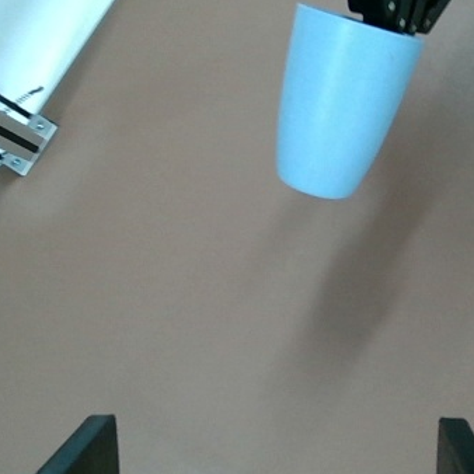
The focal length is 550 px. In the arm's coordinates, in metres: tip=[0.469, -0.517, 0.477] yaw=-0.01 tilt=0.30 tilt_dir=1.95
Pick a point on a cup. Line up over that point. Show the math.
Cup: at (349, 69)
Spot straight below the gripper: (353, 374)
Offset right in the picture ~ 0.021 m
Offset up in the picture ~ 0.188 m
Picture right, in the arm's axes = (cos(yaw), sin(yaw)) = (cos(-0.01), sin(-0.01)) = (1.000, -0.010)
Picture up, in the arm's axes = (-sin(yaw), cos(yaw)) = (0.010, 1.000)
Move = offset right * picture right + offset up * picture up = 0.021 * (1.000, -0.010) + 0.188 * (0.010, 1.000) = (0.023, 0.188) m
New position = tip + move = (0.469, -0.517) + (0.023, 0.188) = (0.492, -0.329) m
Distance to move = sqrt(0.023**2 + 0.188**2) = 0.189 m
Lined up already (within 0.02 m)? 0.189 >= 0.02, so no
